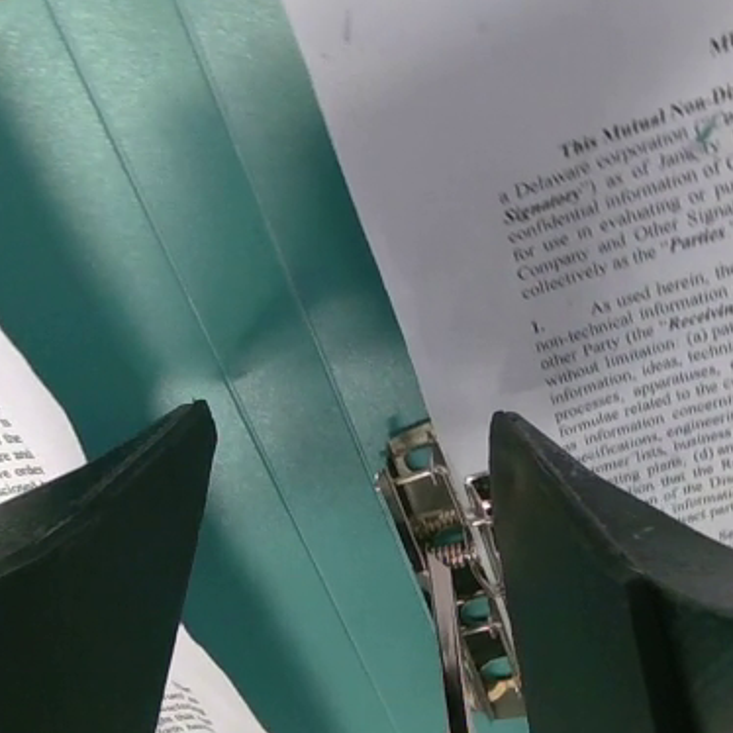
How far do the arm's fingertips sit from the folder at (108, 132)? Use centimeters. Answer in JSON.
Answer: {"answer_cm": 7.0}
